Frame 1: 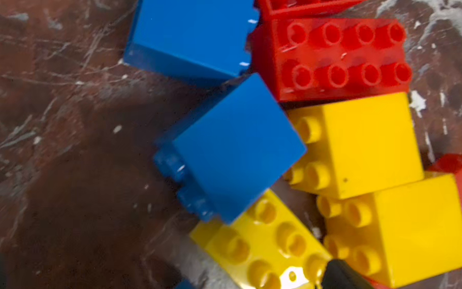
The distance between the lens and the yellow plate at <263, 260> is 141 mm.
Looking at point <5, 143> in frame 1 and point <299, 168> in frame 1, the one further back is point <299, 168> in frame 1.
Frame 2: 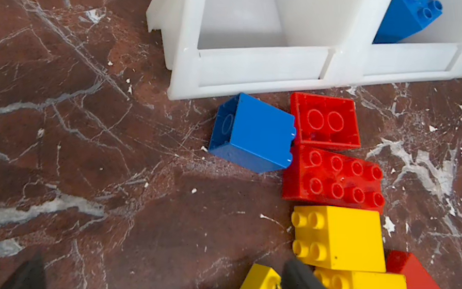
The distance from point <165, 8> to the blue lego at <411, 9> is 194 mm.
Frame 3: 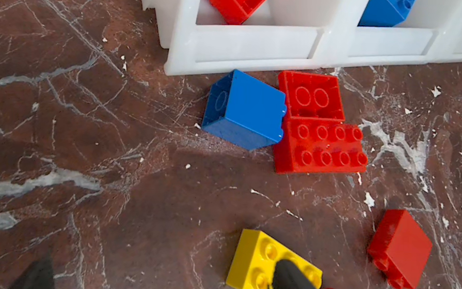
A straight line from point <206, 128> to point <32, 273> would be 155 mm long.
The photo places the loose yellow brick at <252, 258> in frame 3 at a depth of 218 mm.
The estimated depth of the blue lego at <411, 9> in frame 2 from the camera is 283 mm.
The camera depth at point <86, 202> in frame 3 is 190 mm.
